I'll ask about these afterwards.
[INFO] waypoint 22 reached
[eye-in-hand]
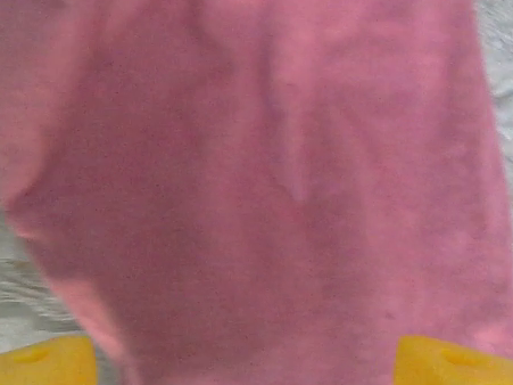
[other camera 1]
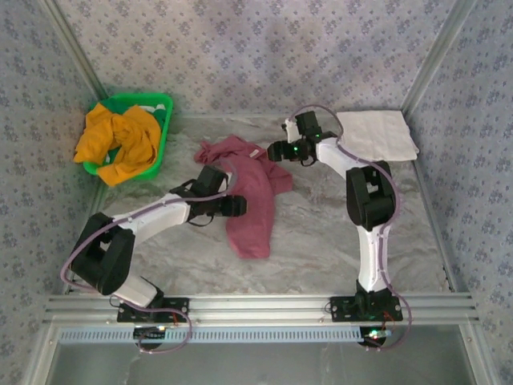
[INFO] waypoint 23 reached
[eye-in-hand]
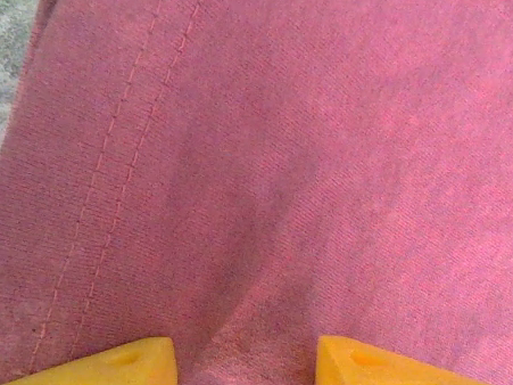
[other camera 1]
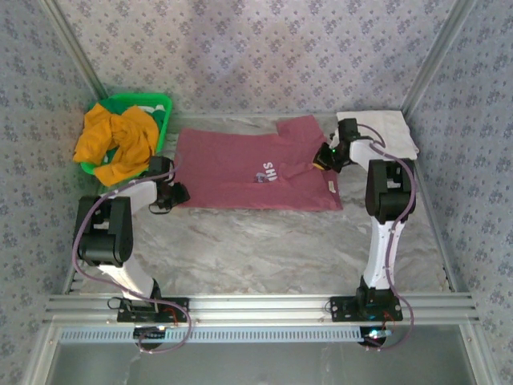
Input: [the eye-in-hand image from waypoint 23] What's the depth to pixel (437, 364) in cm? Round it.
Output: approx. 11 centimeters
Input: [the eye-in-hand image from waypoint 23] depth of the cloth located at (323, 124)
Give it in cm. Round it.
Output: approx. 9 centimeters
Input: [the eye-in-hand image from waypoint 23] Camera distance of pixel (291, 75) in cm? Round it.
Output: approx. 9 centimeters
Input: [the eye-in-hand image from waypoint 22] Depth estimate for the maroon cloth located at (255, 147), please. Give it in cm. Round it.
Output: approx. 16 centimeters
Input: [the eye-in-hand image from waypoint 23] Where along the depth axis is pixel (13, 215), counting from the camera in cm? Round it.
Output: approx. 8 centimeters
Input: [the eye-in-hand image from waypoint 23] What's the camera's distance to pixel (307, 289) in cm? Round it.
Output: approx. 10 centimeters
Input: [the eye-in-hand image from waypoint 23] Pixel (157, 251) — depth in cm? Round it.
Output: approx. 8 centimeters
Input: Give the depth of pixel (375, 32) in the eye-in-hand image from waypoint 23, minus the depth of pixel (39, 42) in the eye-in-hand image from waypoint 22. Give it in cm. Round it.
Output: -4 centimeters
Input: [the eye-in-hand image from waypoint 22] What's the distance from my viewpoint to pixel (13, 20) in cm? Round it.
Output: approx. 13 centimeters
